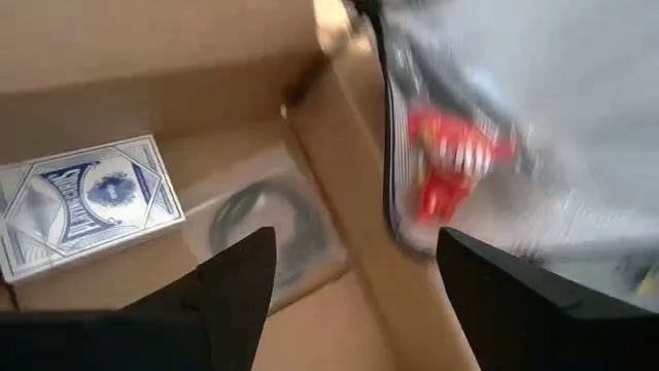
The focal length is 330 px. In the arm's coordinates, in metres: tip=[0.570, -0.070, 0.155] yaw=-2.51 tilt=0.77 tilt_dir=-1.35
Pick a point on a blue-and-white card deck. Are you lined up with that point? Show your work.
Blue-and-white card deck: at (89, 201)
Where the gripper would land if lowered straight down: (264, 274)
Offset right in the picture ≈ -0.113 m
Offset up in the picture ≈ 0.037 m
Picture right, in the arm's axes = (cos(yaw), sin(yaw)) = (cos(-2.51), sin(-2.51)) = (-0.807, -0.590)
Picture up, in the arm's axes = (-sin(yaw), cos(yaw)) = (0.590, -0.807)
Move = offset right * picture right + offset up * picture up = -0.113 * (-0.807, -0.590) + 0.037 * (0.590, -0.807) = (0.113, 0.037) m
New position = tip + move = (0.570, -0.070) + (0.113, 0.037) = (0.683, -0.033) m
Length of the move = sqrt(0.113^2 + 0.037^2) = 0.119 m
Lined up (within 0.02 m)? 0.119 >= 0.02, so no
